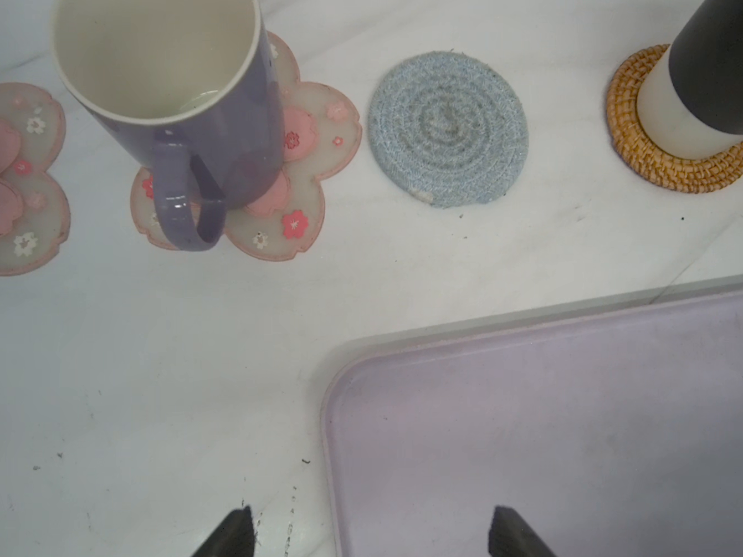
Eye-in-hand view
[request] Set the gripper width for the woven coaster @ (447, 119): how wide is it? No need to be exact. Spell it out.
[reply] one hundred seven millimetres
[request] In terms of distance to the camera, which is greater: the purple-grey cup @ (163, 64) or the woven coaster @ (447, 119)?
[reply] the woven coaster
